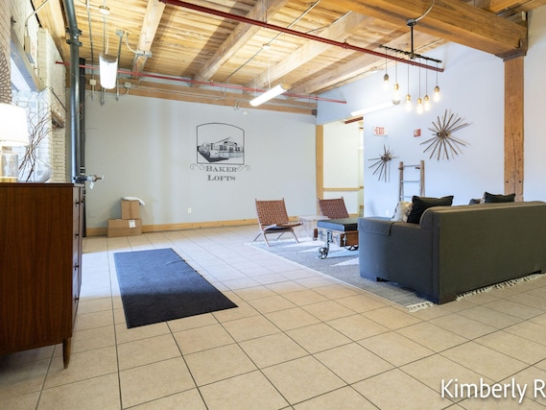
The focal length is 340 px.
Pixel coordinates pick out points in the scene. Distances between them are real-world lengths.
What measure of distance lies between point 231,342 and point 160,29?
503cm

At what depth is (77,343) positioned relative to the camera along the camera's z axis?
2.36 m

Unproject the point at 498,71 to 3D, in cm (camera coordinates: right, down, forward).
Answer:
(344, -204, 509)

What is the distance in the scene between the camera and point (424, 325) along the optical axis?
2.53 m

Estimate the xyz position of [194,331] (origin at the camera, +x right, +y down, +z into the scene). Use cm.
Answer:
(-57, 93, 251)

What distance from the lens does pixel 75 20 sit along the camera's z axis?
4533 mm

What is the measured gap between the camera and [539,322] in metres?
2.54

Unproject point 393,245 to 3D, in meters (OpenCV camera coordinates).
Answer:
(1.19, 0.40, 3.31)

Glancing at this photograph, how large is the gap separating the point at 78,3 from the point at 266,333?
15.9 ft

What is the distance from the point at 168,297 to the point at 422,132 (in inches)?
213

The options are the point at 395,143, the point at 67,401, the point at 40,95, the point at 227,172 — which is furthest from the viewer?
the point at 227,172

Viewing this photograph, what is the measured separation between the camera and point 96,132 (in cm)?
714

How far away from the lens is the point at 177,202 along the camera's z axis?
7.88m

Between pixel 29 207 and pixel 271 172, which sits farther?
pixel 271 172

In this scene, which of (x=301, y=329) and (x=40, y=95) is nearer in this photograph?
(x=301, y=329)

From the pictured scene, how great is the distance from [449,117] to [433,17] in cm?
243

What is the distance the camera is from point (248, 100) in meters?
8.64

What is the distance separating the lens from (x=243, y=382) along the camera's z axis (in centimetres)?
185

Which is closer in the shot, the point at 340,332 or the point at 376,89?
the point at 340,332

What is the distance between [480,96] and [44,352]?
6298 mm

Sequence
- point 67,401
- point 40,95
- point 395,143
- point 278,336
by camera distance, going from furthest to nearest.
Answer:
point 395,143 > point 40,95 > point 278,336 > point 67,401

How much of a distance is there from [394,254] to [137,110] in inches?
252

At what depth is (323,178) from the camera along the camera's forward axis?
9.83m
